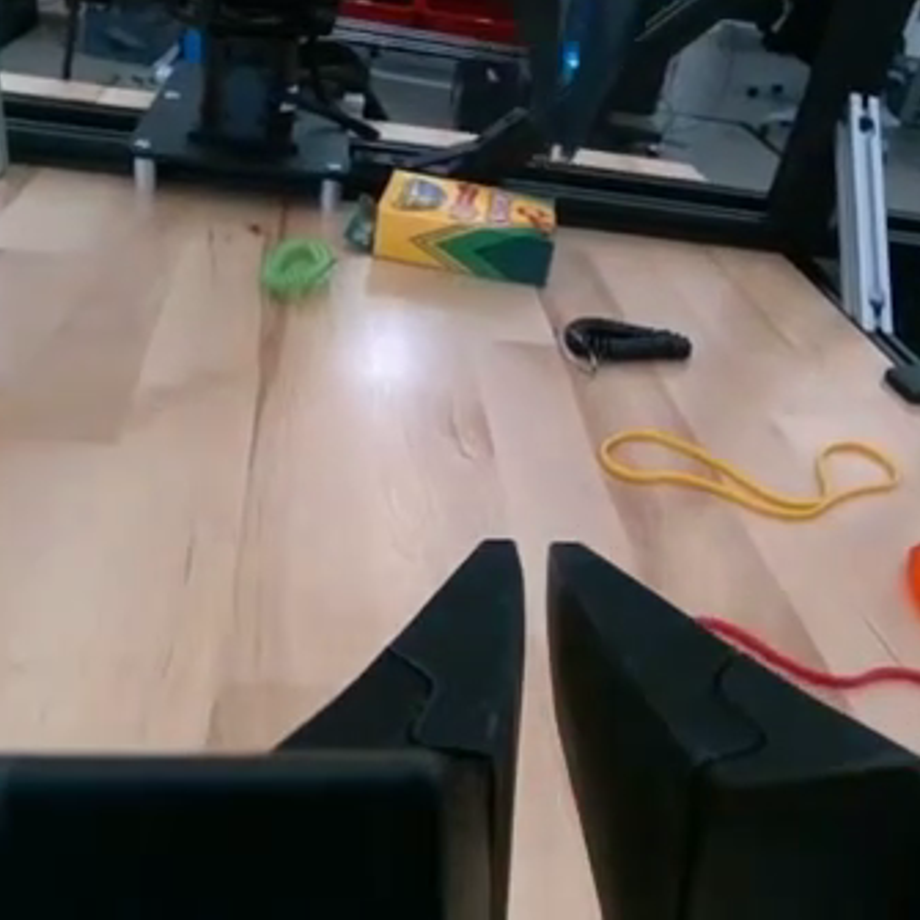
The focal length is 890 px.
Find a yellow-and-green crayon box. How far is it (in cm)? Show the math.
Position in the image: (462, 229)
Endpoints: (376, 212), (549, 243)
Size in pixels = √((549 - 376)² + (243 - 212)²) = 176 px
Physical size ≈ 9.4 cm
Depth = focal length × physical size / size in pixels = 890 × 9.4 / 176 = 47.5 cm
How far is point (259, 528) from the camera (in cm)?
28.9
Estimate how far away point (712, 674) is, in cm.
7.0
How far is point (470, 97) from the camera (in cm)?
336.0
